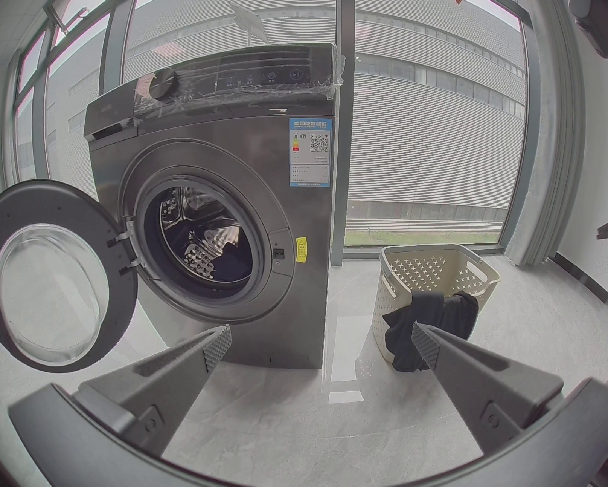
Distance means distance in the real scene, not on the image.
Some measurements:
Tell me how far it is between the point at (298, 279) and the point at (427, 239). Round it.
around 122 centimetres
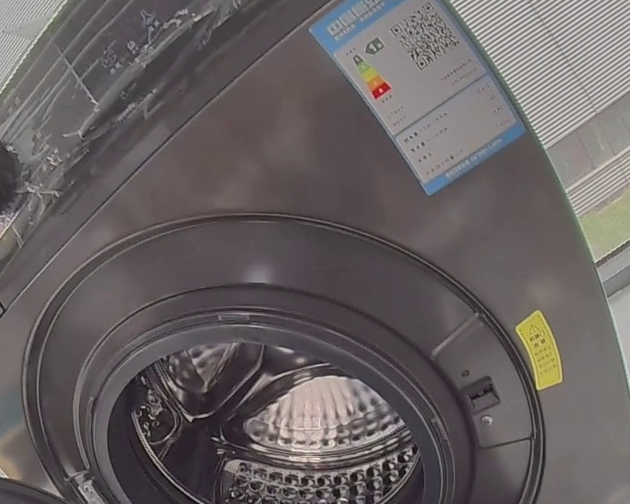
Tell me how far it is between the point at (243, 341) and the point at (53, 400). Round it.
around 21 centimetres
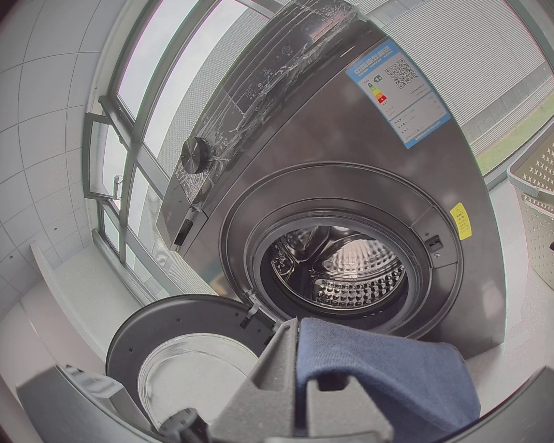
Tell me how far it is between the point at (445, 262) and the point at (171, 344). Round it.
around 52 centimetres
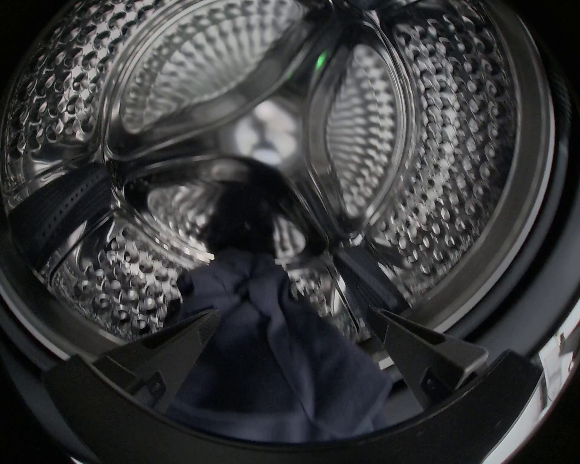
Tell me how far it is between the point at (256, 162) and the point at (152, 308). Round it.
around 23 centimetres
